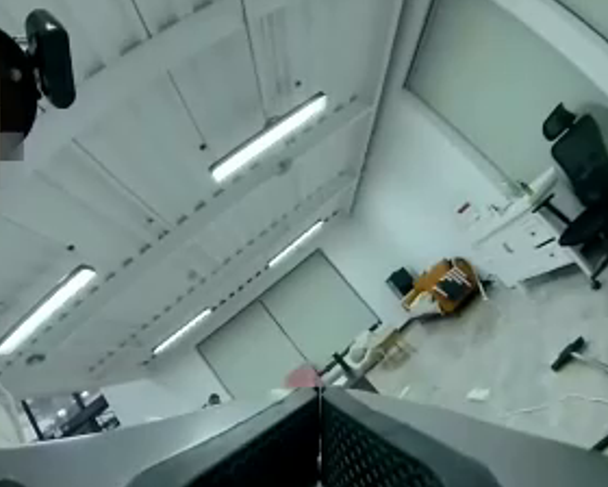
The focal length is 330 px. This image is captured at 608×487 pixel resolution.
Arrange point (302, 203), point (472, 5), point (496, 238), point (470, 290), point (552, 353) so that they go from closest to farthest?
1. point (552, 353)
2. point (472, 5)
3. point (496, 238)
4. point (470, 290)
5. point (302, 203)

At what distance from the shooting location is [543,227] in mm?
2261

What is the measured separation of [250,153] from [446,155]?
224.0 centimetres

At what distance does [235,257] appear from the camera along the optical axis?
514.3 centimetres

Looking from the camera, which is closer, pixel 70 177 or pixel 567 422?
pixel 567 422

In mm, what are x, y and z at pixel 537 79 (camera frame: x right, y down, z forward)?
(1873, -1314, 2125)

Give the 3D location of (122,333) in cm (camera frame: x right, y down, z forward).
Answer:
(-271.0, 135.6, 452.4)

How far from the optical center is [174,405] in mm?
4707

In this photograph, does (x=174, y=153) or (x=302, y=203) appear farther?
(x=302, y=203)

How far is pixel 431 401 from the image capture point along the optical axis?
8.693 feet

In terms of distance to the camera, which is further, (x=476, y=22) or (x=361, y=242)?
(x=361, y=242)

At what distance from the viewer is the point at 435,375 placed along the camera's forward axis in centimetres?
310.1

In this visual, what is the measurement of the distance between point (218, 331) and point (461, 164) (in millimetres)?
4314

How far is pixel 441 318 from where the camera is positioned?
4.766 m

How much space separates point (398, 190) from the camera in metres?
4.807

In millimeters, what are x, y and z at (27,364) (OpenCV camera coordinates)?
(-2749, 1211, 2637)

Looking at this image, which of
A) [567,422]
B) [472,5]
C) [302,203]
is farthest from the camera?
[302,203]

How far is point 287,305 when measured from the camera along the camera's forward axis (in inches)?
208.25

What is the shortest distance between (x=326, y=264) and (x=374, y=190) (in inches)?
57.77

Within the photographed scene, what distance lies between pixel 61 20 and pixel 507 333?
3.741 m

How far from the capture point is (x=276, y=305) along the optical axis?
5.285 metres

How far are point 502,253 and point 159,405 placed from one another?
5200 millimetres

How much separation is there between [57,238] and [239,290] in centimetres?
320.0
